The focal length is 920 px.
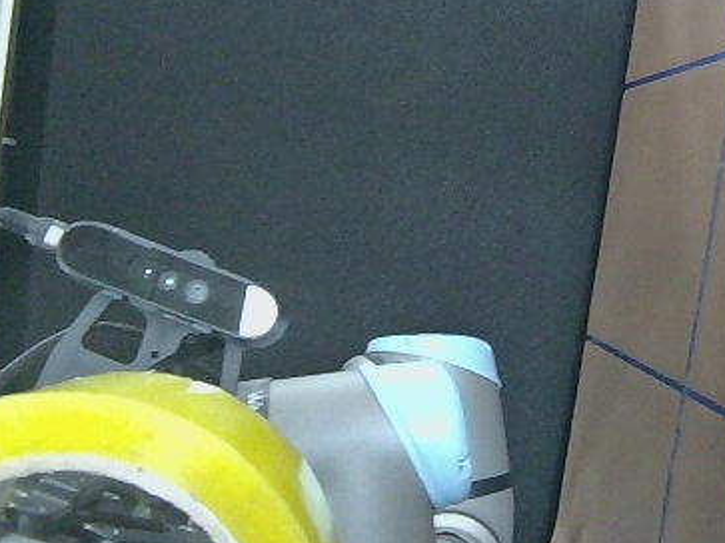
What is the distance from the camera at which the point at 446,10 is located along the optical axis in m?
1.427

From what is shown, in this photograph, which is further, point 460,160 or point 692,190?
point 460,160

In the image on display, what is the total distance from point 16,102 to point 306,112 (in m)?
0.419

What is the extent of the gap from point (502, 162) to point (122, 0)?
24.37 inches

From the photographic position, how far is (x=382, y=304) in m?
1.472

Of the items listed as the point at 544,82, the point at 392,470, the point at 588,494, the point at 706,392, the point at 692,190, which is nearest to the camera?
the point at 392,470

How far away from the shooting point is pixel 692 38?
3.836 feet

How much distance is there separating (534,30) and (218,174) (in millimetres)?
540

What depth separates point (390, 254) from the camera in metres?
1.465

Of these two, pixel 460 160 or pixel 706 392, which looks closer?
pixel 706 392

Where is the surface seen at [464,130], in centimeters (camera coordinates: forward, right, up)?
(144.7, 16.1, 22.3)

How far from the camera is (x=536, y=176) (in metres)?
1.456

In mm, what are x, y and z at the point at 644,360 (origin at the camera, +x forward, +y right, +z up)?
(1201, 374, -119)

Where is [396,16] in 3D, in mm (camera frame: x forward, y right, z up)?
(1425, 53, 394)

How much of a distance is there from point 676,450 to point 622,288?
32.0 cm

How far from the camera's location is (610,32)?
1435 mm

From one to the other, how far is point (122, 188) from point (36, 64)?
0.215 meters

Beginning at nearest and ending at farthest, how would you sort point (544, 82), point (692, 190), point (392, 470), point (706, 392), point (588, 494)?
point (392, 470) < point (706, 392) < point (692, 190) < point (588, 494) < point (544, 82)

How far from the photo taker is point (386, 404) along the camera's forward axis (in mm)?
433

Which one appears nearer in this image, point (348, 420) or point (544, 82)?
point (348, 420)

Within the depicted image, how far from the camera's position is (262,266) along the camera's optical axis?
57.48 inches

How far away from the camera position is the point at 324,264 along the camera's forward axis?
1463 millimetres

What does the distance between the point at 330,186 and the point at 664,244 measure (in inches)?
20.84
